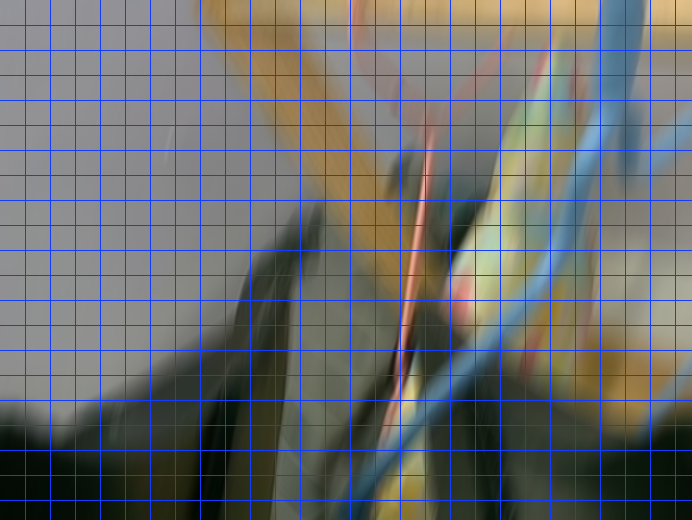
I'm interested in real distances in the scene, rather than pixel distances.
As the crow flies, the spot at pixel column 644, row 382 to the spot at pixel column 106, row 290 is 68.4 cm.
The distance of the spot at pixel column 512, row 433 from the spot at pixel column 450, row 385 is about 2.5 cm.
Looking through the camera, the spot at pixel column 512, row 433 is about 7.1 cm away.
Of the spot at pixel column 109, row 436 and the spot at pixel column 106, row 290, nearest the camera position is the spot at pixel column 109, row 436.
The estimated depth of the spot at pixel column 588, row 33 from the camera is 20.9 cm.
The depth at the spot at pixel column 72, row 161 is 79.5 cm.
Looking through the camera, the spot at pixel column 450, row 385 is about 9.6 cm away.
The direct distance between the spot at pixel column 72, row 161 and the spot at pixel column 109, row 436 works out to 80.3 cm.
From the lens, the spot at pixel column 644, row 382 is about 68.0 cm away.
